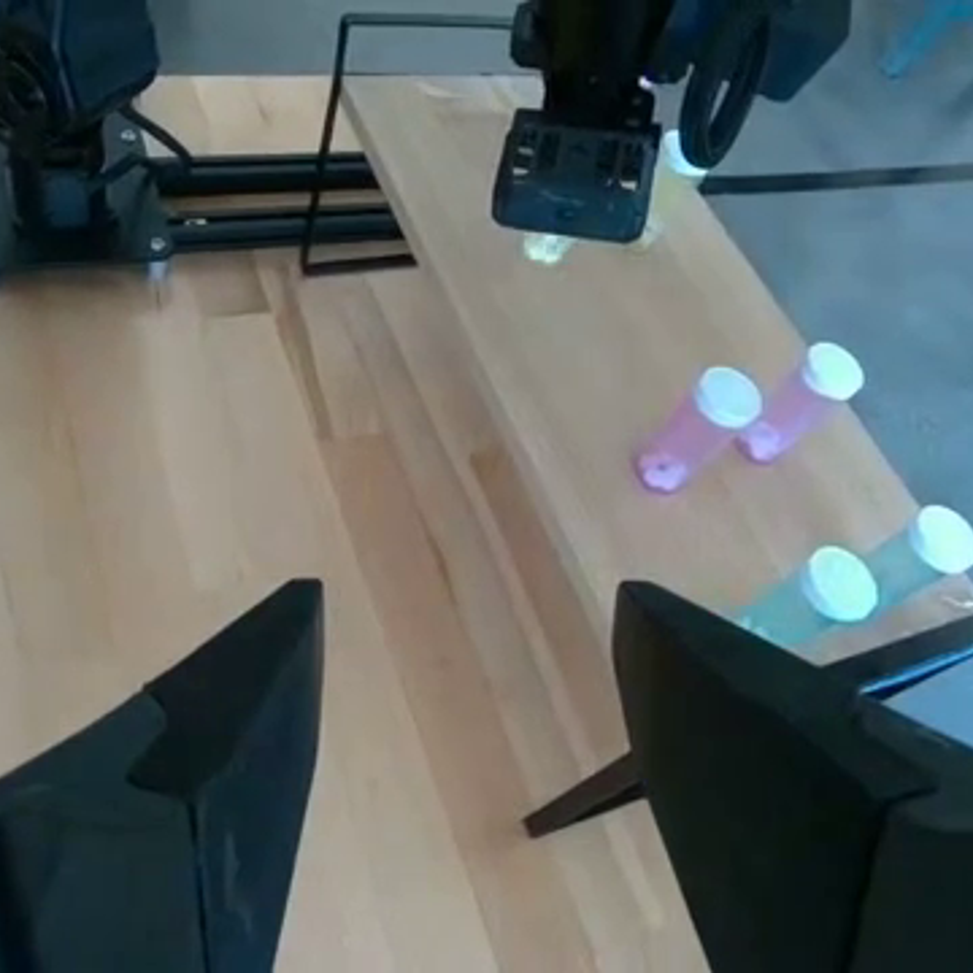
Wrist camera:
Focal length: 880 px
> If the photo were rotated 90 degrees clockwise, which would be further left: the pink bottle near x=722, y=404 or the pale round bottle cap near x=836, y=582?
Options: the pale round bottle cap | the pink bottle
the pale round bottle cap
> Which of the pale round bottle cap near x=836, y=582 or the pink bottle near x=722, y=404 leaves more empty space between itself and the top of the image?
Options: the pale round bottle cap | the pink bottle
the pale round bottle cap
